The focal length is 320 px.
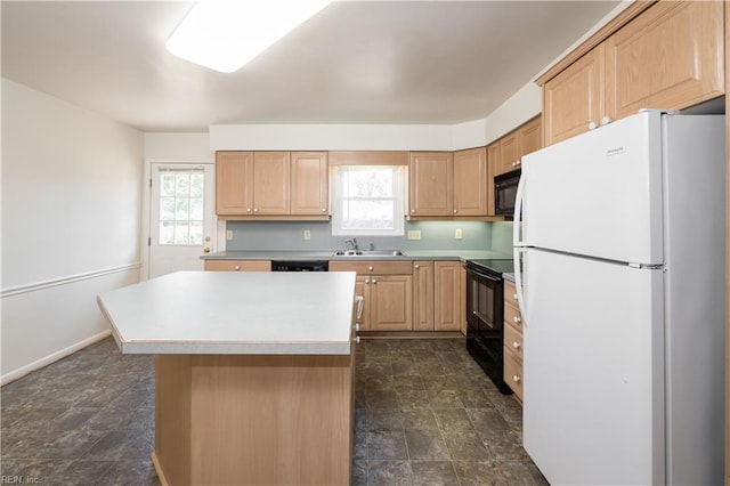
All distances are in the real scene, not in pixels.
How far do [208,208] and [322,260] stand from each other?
1.76 metres

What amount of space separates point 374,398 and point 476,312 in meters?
1.21

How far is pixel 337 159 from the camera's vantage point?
3646mm

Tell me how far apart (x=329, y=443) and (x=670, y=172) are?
4.57 feet

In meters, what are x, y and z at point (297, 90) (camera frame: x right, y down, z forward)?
(-0.58, -1.30, 2.73)

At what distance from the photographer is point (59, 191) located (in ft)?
9.68

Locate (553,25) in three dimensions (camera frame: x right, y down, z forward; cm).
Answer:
(110, -127, 187)

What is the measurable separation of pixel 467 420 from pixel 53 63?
3.75m

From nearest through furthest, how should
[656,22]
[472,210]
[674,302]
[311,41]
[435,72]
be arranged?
[674,302] → [656,22] → [311,41] → [435,72] → [472,210]

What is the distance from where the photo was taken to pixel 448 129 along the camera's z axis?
3.63 m

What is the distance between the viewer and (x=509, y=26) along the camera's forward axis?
1871 millimetres

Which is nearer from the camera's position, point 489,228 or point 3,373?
point 3,373

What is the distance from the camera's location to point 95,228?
333 cm

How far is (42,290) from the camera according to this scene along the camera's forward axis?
9.17ft

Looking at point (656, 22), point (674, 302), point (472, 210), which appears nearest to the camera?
point (674, 302)

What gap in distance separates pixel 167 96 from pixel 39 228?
5.19ft

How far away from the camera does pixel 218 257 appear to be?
339 cm

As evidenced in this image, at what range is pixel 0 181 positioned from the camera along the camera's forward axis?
246cm

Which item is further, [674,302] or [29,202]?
[29,202]

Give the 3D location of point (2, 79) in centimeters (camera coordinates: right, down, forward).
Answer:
(-282, -127, 249)

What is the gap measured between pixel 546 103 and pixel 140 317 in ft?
7.78

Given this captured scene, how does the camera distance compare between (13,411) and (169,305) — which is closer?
(169,305)

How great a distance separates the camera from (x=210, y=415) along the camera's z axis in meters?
1.11
